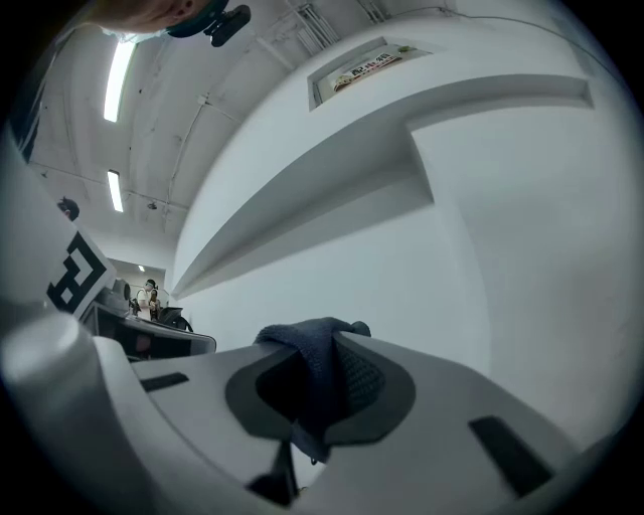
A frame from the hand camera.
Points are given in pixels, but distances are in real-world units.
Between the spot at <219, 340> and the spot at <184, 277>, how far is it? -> 0.914m
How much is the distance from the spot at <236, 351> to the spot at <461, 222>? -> 0.299m
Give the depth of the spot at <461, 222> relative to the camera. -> 0.184m
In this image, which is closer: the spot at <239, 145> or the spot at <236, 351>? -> the spot at <236, 351>
